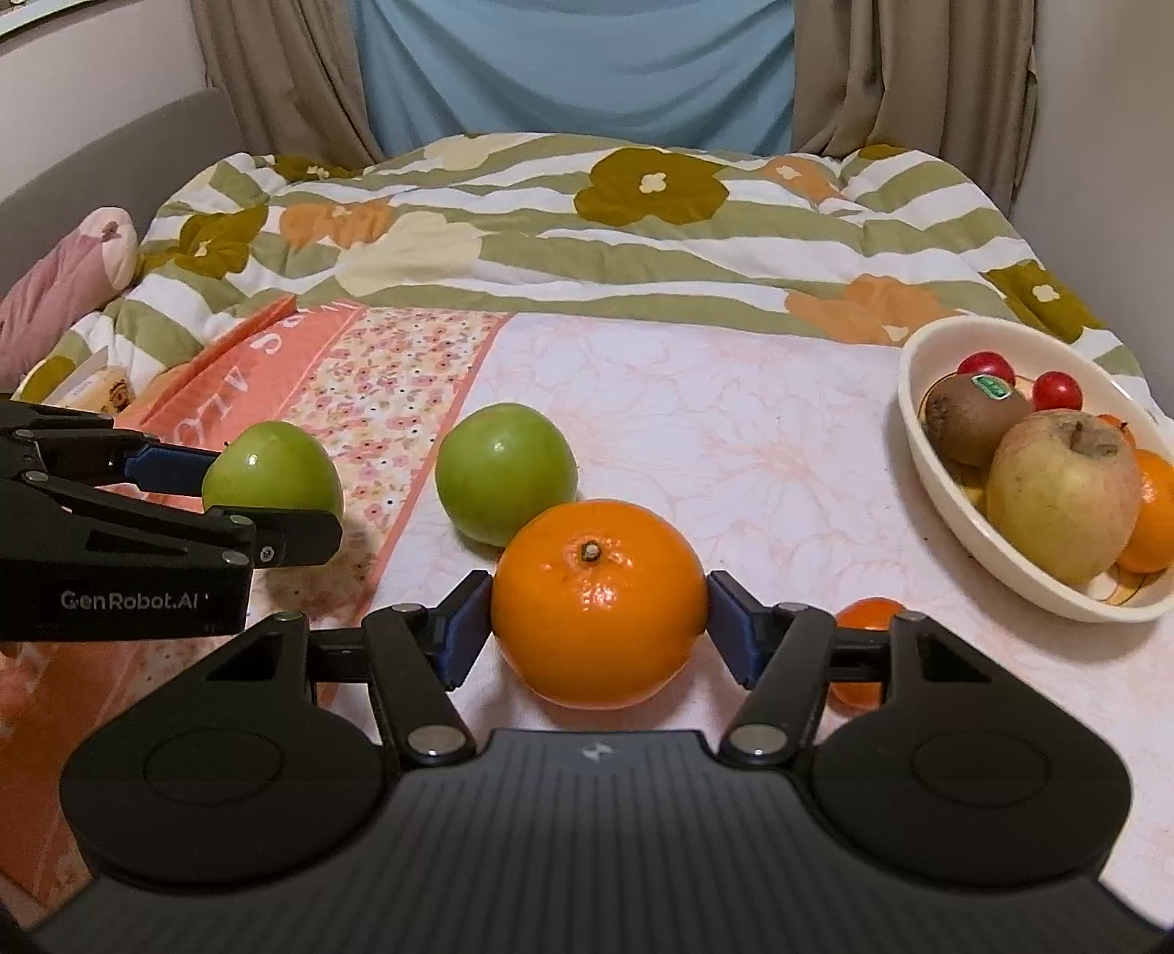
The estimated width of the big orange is 5.2 centimetres.
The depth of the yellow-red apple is 13.8 centimetres.
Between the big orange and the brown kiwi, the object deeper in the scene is the brown kiwi.
